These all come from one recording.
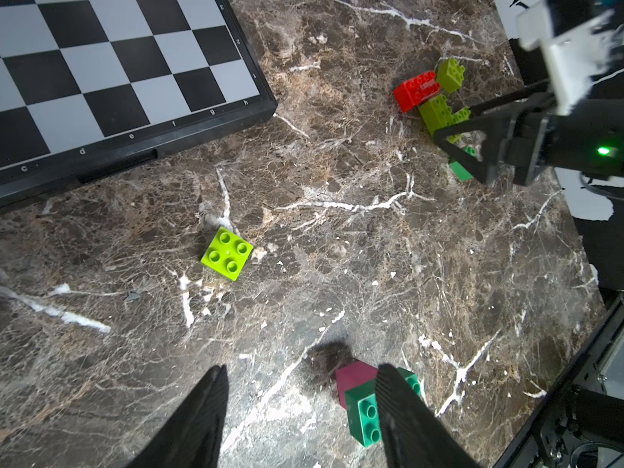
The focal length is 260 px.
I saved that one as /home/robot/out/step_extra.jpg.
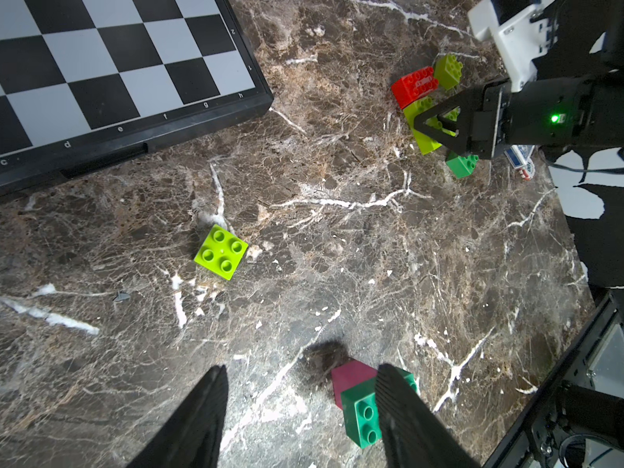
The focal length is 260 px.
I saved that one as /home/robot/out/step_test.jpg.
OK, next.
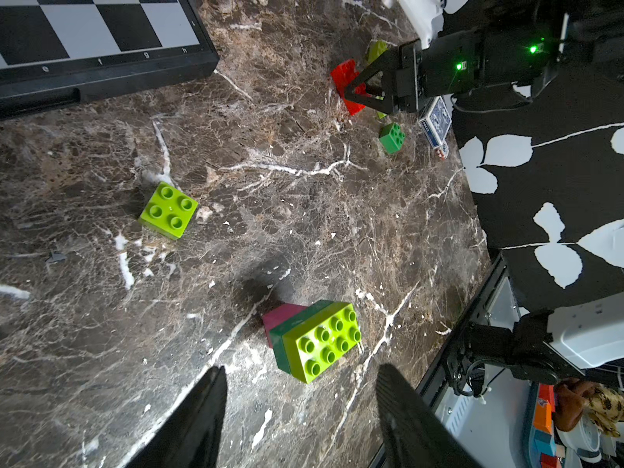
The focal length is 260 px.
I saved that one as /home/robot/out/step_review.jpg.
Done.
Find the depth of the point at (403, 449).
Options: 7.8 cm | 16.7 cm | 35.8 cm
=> 7.8 cm
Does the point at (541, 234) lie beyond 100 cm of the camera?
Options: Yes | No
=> No
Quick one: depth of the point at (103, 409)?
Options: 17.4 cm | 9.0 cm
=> 17.4 cm
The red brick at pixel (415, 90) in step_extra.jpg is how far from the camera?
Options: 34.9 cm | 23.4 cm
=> 34.9 cm
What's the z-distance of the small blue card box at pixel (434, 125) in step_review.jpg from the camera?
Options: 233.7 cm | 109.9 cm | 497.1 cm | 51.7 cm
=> 51.7 cm
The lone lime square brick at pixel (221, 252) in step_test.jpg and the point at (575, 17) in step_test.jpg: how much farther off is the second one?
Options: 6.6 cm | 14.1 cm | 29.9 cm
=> 29.9 cm
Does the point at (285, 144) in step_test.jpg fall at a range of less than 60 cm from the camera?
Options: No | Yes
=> Yes
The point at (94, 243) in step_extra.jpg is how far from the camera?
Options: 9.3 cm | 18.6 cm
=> 18.6 cm
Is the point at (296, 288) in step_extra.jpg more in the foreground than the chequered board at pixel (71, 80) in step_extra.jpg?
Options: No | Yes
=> No
